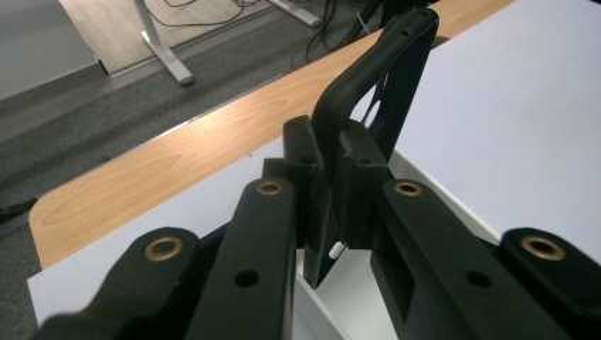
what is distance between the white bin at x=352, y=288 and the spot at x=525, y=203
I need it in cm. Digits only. 17.8
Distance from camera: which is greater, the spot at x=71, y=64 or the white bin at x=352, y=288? spot at x=71, y=64
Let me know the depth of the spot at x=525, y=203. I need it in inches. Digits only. 10.7
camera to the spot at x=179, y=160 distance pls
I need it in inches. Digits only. 13.1
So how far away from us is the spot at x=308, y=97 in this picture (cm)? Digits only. 39.0
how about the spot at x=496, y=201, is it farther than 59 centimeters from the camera nope
